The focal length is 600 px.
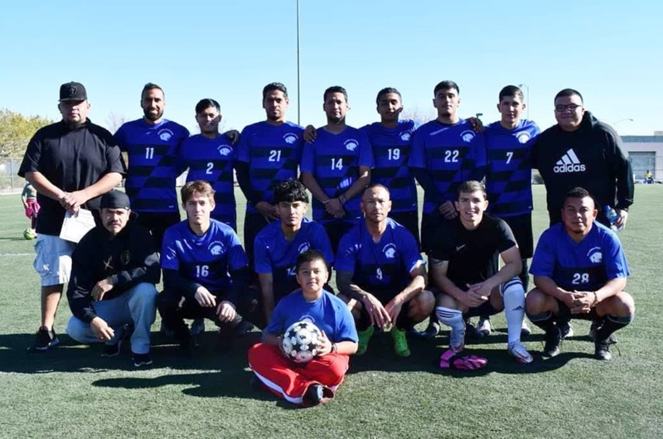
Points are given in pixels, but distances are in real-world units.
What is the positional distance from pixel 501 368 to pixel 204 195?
258 cm

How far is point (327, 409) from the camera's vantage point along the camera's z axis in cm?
351

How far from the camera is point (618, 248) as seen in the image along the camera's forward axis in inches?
176

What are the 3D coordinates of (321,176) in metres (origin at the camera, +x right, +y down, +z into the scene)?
(-0.09, -0.39, 5.41)

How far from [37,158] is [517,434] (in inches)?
165

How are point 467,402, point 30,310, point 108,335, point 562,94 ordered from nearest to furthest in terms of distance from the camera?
point 467,402, point 108,335, point 562,94, point 30,310

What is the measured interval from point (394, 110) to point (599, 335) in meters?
2.52

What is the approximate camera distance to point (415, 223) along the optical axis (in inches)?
222

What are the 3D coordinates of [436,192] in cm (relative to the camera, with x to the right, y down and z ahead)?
(94, -24, 539)

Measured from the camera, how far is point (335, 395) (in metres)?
3.75

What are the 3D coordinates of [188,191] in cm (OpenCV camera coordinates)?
(-112, -22, 471)

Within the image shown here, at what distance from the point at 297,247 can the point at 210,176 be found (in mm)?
1290

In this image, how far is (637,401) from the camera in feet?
11.6

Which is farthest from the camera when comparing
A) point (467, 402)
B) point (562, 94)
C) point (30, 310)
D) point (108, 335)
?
point (30, 310)

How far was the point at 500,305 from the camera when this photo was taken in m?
4.76

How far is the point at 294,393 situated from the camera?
3609mm

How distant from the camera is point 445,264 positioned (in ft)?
15.6

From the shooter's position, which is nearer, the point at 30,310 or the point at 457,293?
the point at 457,293

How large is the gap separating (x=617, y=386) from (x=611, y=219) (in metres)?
1.79

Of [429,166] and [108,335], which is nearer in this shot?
[108,335]

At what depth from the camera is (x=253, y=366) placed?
153 inches

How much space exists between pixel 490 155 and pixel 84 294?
3.63 metres
